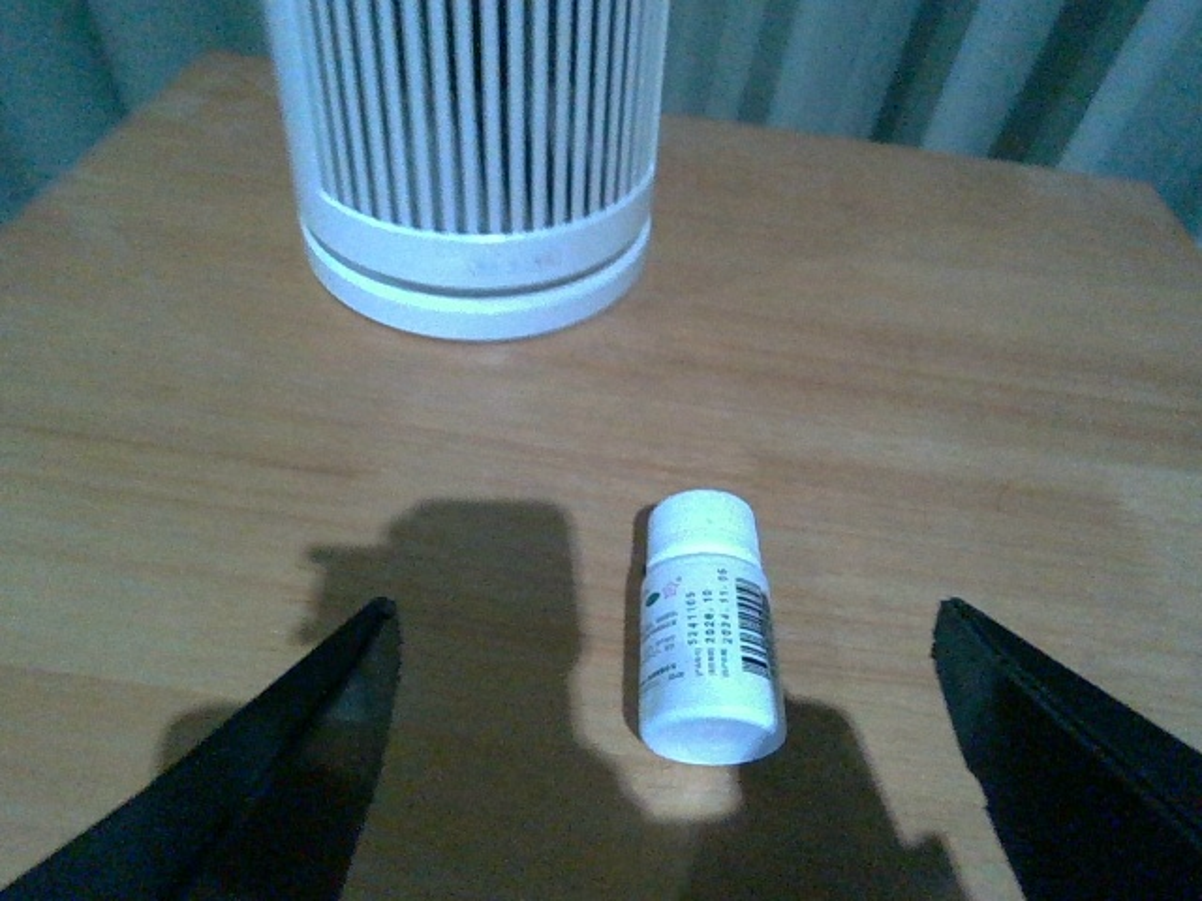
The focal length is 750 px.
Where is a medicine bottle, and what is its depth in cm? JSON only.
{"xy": [710, 704], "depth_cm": 14.1}
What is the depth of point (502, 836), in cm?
14.6
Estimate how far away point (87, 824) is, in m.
0.142
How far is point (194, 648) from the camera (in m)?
0.167
